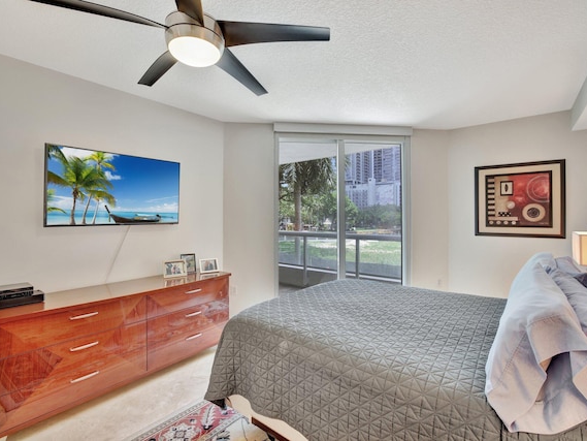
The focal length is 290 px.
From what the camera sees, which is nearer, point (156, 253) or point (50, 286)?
point (50, 286)

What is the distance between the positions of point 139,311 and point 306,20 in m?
2.40

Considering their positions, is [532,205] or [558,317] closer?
[558,317]

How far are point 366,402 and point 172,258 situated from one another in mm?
2567

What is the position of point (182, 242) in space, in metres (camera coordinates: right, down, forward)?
(-1.22, 0.24, 3.24)

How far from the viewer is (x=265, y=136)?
365 centimetres

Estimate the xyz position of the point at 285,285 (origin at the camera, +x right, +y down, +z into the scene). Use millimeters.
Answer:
(-102, 857, 3839)

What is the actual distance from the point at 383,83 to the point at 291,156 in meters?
1.60

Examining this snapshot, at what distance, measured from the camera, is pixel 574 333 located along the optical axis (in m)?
0.87

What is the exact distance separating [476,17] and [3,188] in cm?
328

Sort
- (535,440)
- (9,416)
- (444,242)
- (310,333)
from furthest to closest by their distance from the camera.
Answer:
(444,242)
(9,416)
(310,333)
(535,440)

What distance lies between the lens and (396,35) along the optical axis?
1813mm

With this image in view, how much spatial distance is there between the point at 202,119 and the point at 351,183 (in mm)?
1995

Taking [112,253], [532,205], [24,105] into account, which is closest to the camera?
[24,105]

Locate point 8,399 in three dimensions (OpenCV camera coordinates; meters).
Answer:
(-1.67, 1.05, 1.78)

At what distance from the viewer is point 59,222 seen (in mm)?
2353

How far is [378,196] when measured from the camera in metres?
3.90

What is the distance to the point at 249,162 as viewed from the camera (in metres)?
3.65

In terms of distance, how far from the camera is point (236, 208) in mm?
3651

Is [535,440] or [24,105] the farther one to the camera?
[24,105]

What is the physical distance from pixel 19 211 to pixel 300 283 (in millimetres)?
2892

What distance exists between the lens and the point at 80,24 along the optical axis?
180cm

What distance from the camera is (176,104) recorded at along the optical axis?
3079 mm
